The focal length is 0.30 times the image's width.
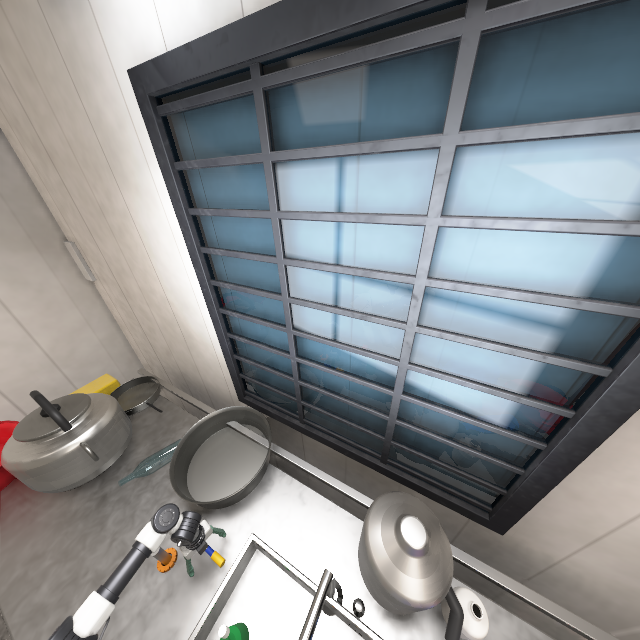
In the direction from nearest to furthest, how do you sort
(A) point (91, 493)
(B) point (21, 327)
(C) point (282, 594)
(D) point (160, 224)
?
(C) point (282, 594) < (D) point (160, 224) < (A) point (91, 493) < (B) point (21, 327)

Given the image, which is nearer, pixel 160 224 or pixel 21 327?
pixel 160 224

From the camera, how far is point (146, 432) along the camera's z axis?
1440 millimetres

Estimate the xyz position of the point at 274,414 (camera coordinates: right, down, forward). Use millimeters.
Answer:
(-264, 548, 1337)

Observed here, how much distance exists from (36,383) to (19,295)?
675mm

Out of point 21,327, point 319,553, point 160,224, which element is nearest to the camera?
point 319,553

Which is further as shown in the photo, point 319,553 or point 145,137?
point 319,553

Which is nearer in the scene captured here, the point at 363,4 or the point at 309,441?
the point at 363,4

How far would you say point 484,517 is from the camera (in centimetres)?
89.7

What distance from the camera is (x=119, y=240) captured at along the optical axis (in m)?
1.346

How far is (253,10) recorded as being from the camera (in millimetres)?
526

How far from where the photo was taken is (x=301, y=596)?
0.853 meters

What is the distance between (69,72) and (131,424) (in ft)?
5.553

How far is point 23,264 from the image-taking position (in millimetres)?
1567

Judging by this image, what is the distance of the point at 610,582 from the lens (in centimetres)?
82.8

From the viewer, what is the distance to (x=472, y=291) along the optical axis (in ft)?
1.798

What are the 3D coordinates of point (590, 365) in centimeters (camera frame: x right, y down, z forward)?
(59.6, 10.0, 50.8)

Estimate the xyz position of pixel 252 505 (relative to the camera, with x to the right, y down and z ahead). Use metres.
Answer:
(-0.321, 0.882, 1.096)

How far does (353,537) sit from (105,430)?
1.322m

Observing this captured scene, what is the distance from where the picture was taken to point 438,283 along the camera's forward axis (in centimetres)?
57.6

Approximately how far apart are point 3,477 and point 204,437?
0.978 meters

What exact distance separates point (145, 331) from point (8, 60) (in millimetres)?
1509

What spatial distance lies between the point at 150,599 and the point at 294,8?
1.795 metres
